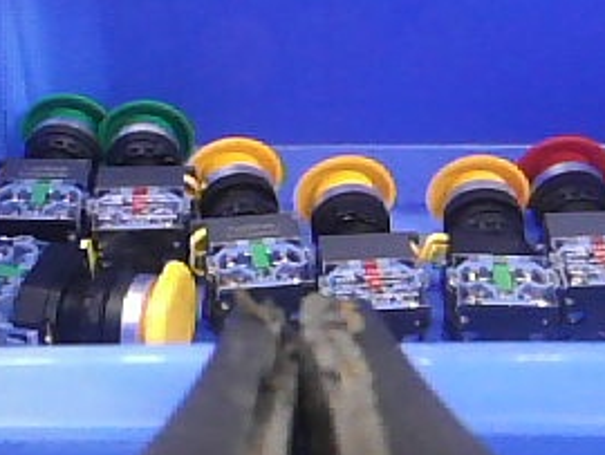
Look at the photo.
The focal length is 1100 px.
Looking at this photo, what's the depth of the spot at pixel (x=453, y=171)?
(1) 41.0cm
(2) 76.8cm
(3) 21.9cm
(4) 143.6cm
(1)
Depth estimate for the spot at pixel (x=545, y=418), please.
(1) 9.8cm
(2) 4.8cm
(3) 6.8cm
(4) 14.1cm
(4)
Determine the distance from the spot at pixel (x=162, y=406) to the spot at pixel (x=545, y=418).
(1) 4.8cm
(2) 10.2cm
(1)
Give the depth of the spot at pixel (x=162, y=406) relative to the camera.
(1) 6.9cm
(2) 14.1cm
(2)
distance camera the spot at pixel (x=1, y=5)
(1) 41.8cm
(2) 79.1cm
(1)
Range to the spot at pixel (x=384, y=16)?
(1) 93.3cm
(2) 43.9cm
(2)
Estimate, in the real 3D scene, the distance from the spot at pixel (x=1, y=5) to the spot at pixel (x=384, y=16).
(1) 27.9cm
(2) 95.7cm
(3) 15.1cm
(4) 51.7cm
(3)
